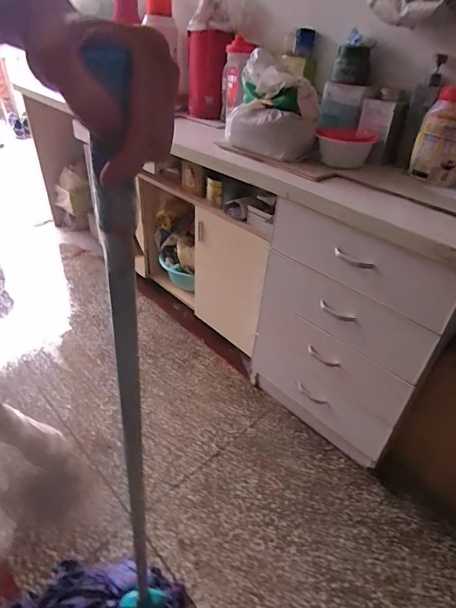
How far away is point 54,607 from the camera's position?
2.882ft

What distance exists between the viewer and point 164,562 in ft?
3.244

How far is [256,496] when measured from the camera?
1131mm

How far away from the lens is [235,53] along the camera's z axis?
1.207 metres

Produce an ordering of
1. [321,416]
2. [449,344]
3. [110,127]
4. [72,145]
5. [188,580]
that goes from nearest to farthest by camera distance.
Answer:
[110,127], [188,580], [449,344], [321,416], [72,145]

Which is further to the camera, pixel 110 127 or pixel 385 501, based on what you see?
pixel 385 501

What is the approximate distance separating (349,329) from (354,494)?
50.0 centimetres

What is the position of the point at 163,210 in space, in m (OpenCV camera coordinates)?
(-0.265, -0.385, 1.636)

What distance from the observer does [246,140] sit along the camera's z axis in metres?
1.218

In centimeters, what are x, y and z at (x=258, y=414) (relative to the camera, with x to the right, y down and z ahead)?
(10.2, 37.7, 135.3)

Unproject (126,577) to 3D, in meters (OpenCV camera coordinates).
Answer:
(-0.232, 0.630, 0.911)

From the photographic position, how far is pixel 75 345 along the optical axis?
5.156 ft

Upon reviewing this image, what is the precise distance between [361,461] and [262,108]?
3.500 ft

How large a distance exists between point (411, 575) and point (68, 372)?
4.029ft

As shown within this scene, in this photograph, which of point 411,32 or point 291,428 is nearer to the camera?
point 411,32

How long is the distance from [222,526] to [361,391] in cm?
52.0

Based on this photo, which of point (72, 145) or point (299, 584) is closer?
point (299, 584)

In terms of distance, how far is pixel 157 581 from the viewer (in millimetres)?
937

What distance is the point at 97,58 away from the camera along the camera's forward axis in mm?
226

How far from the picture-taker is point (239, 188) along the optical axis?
1233 mm

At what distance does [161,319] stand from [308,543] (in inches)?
39.49

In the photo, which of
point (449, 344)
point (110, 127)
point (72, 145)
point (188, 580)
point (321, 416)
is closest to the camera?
point (110, 127)

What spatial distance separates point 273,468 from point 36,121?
77.00 inches
